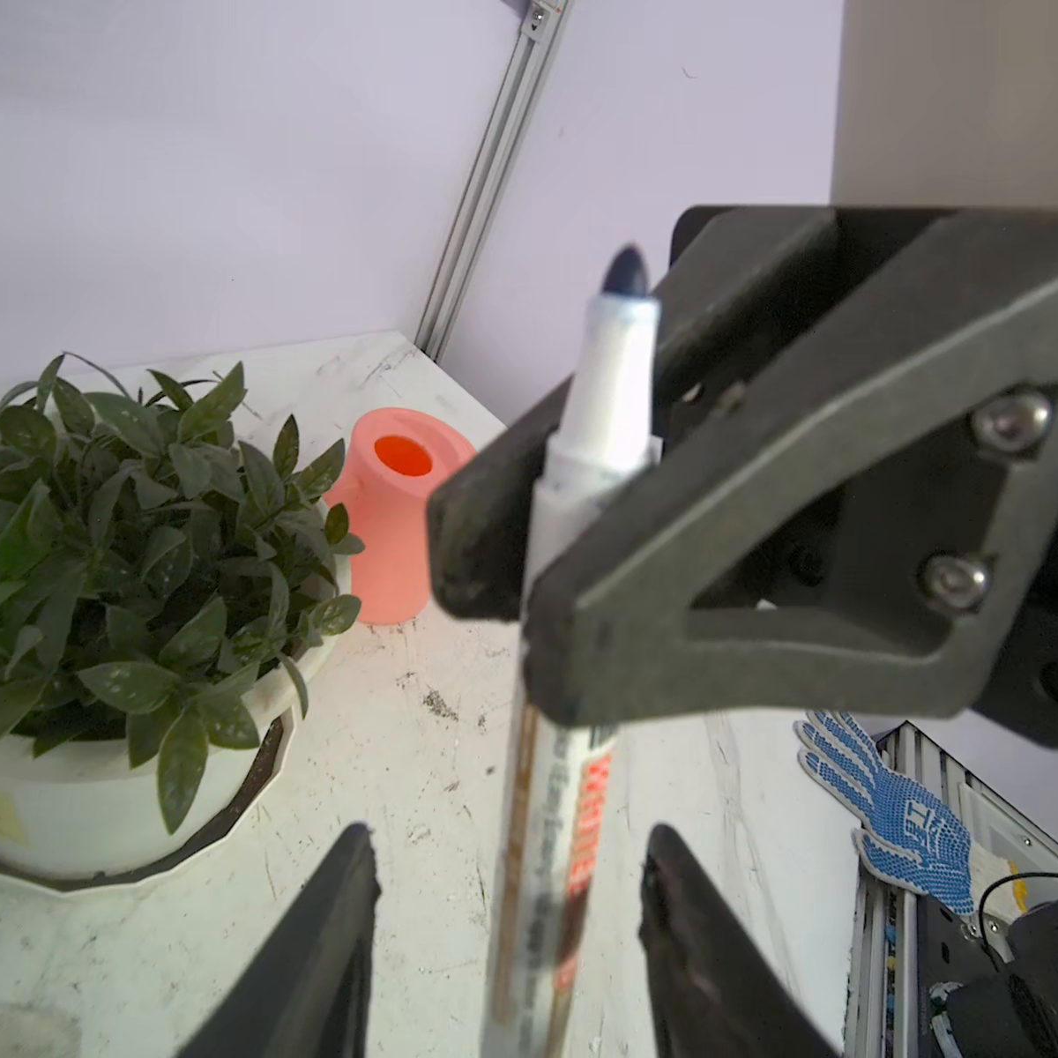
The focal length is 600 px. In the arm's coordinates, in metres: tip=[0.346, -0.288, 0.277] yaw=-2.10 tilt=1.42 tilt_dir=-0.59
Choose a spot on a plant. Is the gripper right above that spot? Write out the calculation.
Plant: at (89, 540)
Going straight down, the gripper lands at: (511, 865)
Error right in the picture ≈ -0.112 m
Error up in the picture ≈ 0.098 m
Picture right, in the arm's axes = (cos(yaw), sin(yaw)) = (cos(-2.10), sin(-2.10)) = (-0.505, -0.863)
Picture up, in the arm's axes = (-sin(yaw), cos(yaw)) = (0.863, -0.505)
Move = error right * picture right + error up * picture up = -0.112 * (-0.505, -0.863) + 0.098 * (0.863, -0.505) = (0.141, 0.047) m
New position = tip + move = (0.346, -0.288) + (0.141, 0.047) = (0.487, -0.241) m
Length of the move = sqrt(0.141^2 + 0.047^2) = 0.149 m
Lined up (within 0.02 m)? 0.149 >= 0.02, so no
